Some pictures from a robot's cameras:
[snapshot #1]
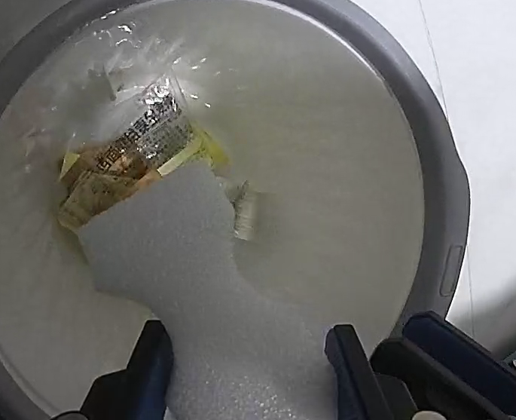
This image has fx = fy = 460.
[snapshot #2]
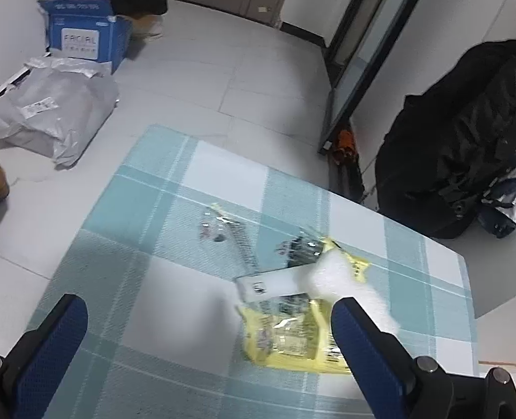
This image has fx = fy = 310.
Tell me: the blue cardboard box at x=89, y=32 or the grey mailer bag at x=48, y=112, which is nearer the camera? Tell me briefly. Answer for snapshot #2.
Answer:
That would be the grey mailer bag.
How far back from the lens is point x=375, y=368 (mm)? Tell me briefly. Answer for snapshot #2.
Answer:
The depth is 76 mm.
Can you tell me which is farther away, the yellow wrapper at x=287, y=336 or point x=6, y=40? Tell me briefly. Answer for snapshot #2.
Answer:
Point x=6, y=40, by depth.
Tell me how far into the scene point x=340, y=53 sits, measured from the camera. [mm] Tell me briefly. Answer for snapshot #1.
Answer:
About 168 mm.
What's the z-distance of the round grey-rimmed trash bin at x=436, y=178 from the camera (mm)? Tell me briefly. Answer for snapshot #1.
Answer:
About 175 mm from the camera.
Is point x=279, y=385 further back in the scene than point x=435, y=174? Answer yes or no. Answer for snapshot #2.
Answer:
No
